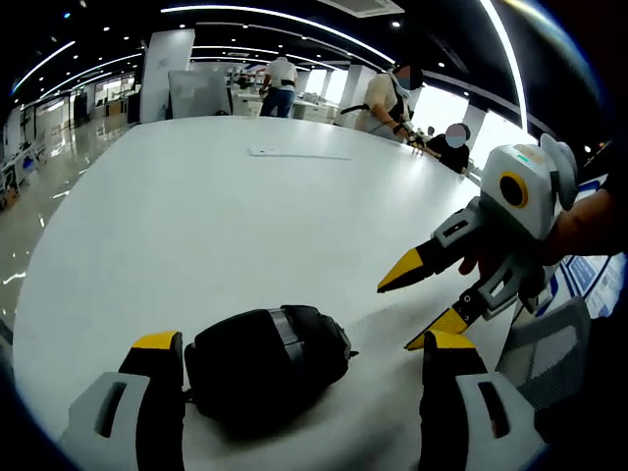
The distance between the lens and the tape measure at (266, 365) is 67 mm.
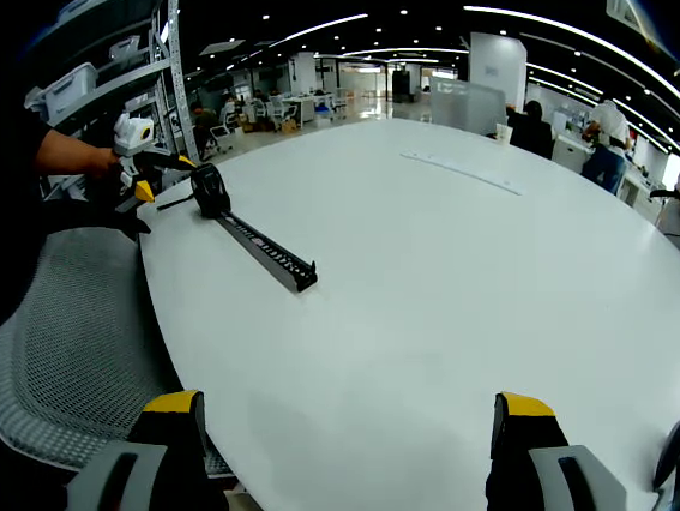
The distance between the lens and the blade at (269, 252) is 280 mm.
